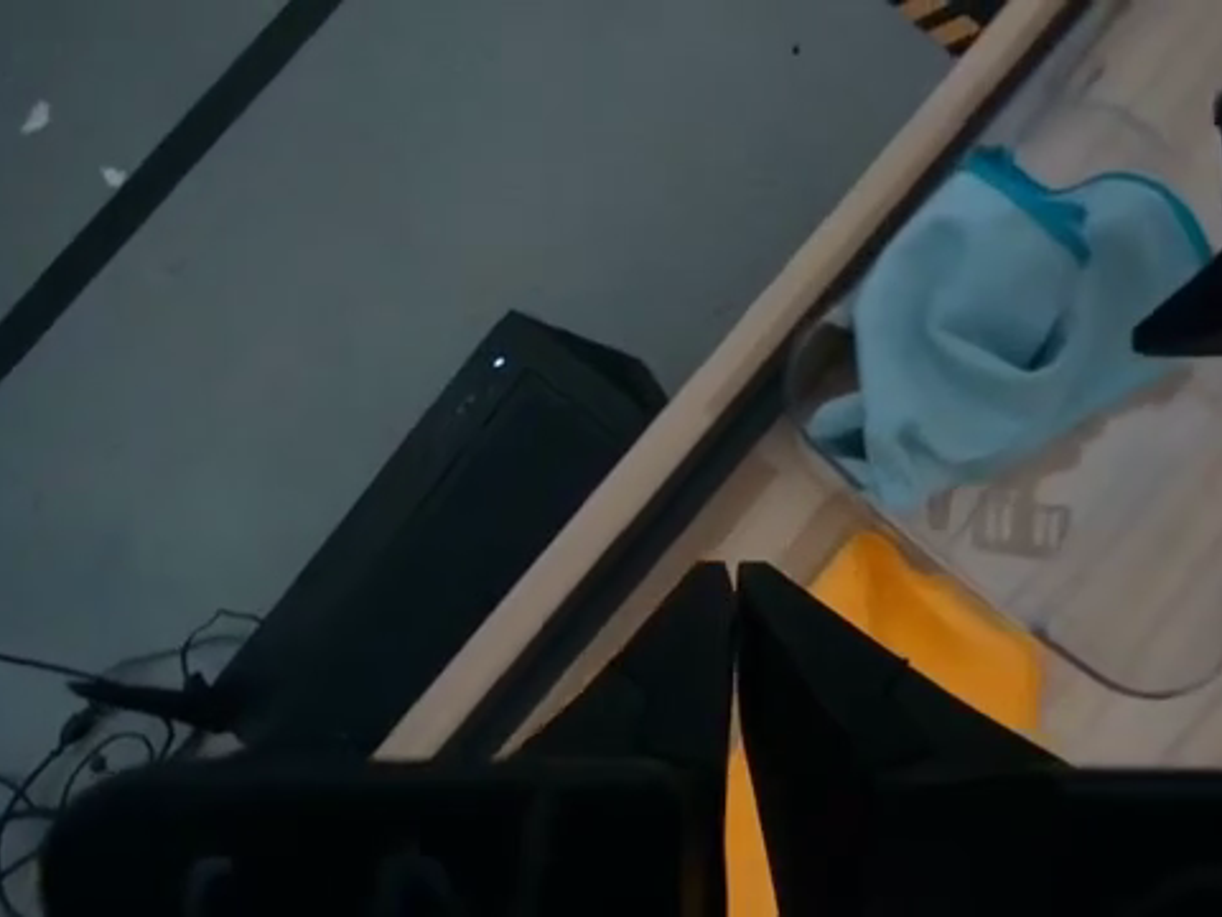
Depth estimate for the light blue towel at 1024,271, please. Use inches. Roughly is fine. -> 13 inches, roughly.
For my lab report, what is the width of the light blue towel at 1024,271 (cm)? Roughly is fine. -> Probably around 11 centimeters.
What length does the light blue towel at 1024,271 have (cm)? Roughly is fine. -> 17 centimeters, roughly.
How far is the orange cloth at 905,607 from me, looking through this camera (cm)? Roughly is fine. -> The camera is 35 centimeters from the orange cloth at 905,607.
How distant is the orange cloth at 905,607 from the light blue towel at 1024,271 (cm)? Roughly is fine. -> About 15 centimeters.
